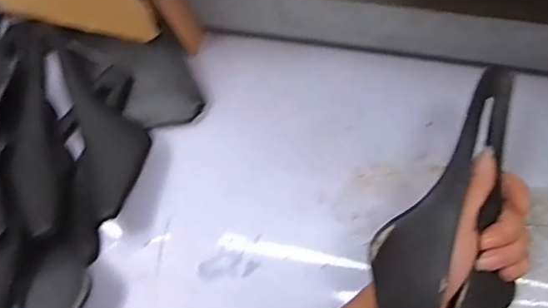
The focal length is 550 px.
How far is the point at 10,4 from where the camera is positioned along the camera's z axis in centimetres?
58.4

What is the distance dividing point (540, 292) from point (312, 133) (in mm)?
247

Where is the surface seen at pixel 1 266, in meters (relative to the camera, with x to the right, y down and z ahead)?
(-0.216, 0.090, 0.459)

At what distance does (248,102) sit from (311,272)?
17.7cm

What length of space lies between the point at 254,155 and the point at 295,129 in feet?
0.154

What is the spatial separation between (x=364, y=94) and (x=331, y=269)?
17.7 cm

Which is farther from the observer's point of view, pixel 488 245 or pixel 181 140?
pixel 181 140

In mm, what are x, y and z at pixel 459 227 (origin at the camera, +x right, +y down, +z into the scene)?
(138, 55, 401)

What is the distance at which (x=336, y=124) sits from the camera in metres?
0.537

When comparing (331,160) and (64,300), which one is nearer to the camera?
(64,300)

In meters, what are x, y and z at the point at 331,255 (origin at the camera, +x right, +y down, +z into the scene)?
(0.051, 0.090, 0.483)

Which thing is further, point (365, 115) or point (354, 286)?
point (365, 115)

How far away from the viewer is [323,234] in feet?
1.632

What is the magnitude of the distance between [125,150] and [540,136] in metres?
0.399

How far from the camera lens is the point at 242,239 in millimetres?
505

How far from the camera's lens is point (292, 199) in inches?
20.39

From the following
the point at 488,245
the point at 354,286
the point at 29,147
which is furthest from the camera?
the point at 29,147

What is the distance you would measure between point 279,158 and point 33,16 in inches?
11.69

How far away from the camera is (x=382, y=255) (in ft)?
1.242

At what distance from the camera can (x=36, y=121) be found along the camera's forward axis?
0.526 meters

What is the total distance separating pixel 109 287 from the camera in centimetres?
50.0

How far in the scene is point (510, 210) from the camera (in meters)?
0.416

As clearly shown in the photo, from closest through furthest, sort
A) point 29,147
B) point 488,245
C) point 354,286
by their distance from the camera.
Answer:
point 488,245
point 354,286
point 29,147
